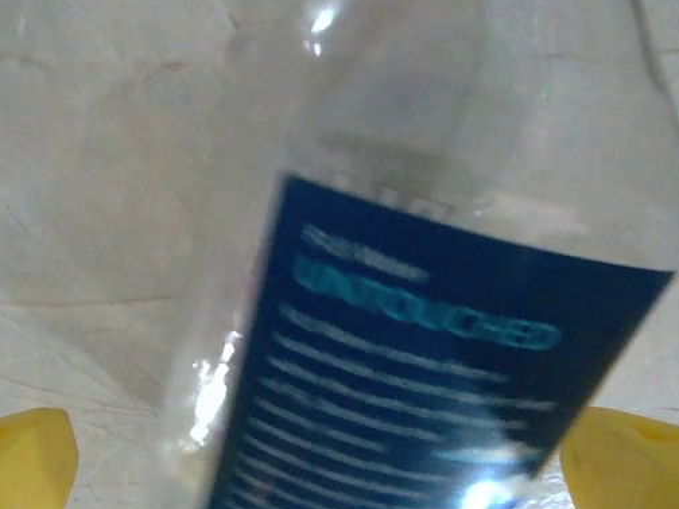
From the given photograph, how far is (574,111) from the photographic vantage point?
10.0cm

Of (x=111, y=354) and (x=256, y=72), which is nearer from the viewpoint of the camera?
(x=256, y=72)

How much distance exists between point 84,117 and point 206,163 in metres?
0.024

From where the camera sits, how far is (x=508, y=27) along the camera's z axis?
0.092 meters

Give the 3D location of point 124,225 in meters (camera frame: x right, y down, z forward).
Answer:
(-0.044, -0.006, 0.105)

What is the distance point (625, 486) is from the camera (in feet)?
0.259

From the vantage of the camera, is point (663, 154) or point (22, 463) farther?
point (663, 154)

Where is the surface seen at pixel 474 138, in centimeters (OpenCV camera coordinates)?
(2.6, -2.2, 10.1)

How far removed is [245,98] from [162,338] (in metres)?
0.058

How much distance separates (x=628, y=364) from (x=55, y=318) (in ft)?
0.442

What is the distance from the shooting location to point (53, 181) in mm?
99

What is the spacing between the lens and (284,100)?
95 mm

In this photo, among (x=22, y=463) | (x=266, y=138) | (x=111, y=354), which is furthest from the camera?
(x=111, y=354)

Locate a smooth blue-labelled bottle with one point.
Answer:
[431,356]

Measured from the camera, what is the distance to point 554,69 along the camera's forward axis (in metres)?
0.096

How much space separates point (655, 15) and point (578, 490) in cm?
8.3

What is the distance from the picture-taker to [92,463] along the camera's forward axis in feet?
0.452

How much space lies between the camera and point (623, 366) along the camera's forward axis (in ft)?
0.433
